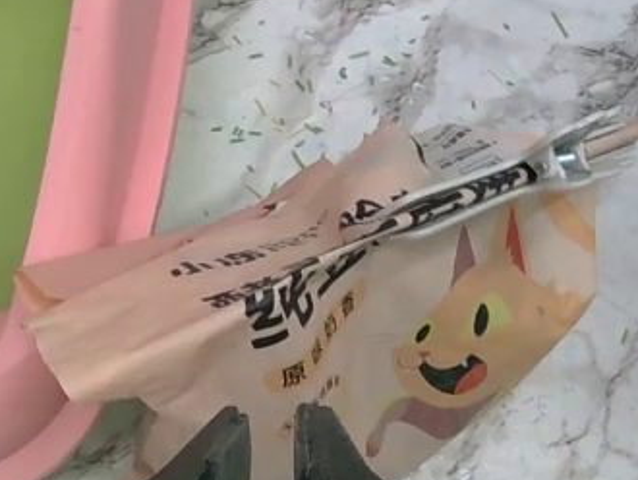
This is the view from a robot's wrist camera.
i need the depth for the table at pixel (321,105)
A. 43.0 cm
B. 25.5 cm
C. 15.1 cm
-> A. 43.0 cm
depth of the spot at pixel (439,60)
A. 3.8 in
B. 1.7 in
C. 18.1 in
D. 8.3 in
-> C. 18.1 in
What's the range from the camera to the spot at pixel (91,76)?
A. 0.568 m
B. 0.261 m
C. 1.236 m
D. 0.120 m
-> B. 0.261 m
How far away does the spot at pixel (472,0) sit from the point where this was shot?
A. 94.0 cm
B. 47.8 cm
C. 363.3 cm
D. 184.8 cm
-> B. 47.8 cm
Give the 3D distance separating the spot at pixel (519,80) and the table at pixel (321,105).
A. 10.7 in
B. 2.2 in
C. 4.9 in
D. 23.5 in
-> C. 4.9 in
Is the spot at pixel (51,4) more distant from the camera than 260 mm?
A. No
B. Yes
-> B. Yes
